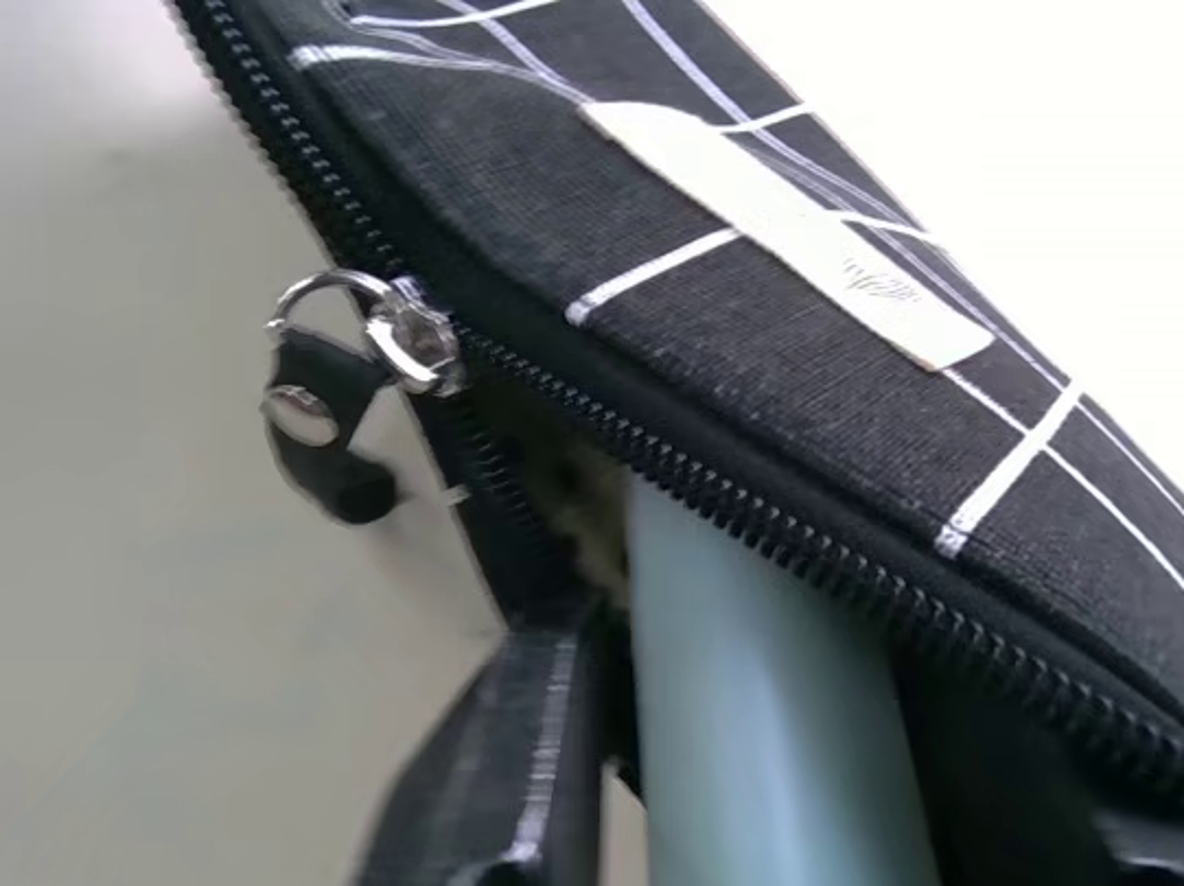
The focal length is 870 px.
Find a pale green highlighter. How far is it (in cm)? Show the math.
Location: (764, 766)
Edge pixels: (642, 771), (909, 754)
Size in the image = √((909 − 642)² + (771 − 754)²) = 268 px
True size ≈ 2.3 cm
Distance from the camera = focal length × true size ÷ size in the image = 870 × 2.3 ÷ 268 = 7.5 cm
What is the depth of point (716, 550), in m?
0.08
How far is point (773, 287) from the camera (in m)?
0.08
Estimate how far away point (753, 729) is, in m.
0.07
